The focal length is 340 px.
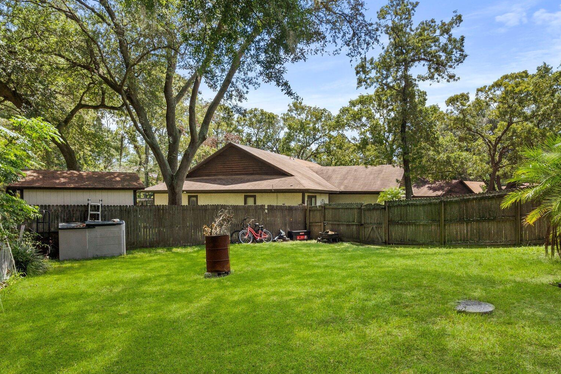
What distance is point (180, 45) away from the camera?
1313 cm

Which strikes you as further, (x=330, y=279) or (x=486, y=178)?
(x=486, y=178)

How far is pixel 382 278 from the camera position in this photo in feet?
21.4

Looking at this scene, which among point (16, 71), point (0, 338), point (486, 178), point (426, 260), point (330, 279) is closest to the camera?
point (0, 338)

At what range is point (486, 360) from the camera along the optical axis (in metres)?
3.14

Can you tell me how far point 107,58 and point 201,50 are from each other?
33.5 ft

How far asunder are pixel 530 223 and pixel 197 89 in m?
14.0

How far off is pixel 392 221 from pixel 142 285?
9.71 m

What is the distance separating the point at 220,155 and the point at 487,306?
2067 centimetres

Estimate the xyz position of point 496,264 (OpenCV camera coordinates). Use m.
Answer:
(4.65, 1.67, 7.04)

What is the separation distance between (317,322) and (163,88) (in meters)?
15.9

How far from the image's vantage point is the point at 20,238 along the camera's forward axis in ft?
29.3

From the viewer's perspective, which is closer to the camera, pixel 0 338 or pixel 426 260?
pixel 0 338

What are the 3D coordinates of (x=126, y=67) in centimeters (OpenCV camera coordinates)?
(-637, -493, 1445)

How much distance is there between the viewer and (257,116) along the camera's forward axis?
44136mm

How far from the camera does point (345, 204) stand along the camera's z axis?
15415 millimetres

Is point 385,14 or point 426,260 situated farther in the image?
point 385,14

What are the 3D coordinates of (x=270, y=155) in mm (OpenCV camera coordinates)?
(-694, -2346, 25606)

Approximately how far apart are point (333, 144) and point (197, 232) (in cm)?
2843

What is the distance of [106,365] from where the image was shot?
3.39 meters

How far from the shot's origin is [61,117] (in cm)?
1842

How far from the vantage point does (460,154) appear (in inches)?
1009

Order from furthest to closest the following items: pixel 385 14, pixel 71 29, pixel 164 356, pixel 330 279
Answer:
pixel 385 14 → pixel 71 29 → pixel 330 279 → pixel 164 356
